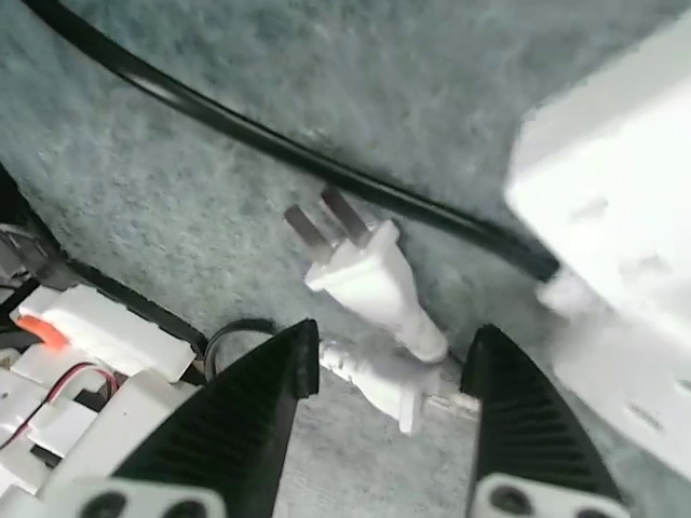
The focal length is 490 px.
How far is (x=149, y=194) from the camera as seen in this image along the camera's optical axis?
141mm

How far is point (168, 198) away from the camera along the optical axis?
0.14 meters

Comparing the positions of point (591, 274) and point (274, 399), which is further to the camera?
point (274, 399)

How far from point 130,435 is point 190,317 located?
0.158 feet

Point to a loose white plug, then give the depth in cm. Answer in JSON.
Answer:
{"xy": [366, 283], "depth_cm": 11.3}

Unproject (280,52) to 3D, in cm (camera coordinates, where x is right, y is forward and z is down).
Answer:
(-1.4, 9.1, -3.9)

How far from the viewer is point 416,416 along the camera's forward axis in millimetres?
131

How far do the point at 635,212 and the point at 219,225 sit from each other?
106 millimetres

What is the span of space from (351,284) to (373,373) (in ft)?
0.11

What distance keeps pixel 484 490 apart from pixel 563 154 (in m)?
0.05

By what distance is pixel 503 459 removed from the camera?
0.08 m

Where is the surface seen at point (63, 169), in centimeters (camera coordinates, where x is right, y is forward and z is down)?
(-9.0, 15.0, -2.8)

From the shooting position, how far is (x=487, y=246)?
3.98 inches

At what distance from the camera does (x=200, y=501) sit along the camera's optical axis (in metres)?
0.07

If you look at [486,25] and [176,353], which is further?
[176,353]

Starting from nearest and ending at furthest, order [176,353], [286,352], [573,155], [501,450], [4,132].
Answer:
[573,155], [501,450], [286,352], [4,132], [176,353]

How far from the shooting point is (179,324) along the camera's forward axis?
7.81 inches

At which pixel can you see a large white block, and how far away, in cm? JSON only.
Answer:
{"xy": [615, 216], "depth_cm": 6.5}

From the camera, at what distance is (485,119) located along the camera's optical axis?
84 millimetres
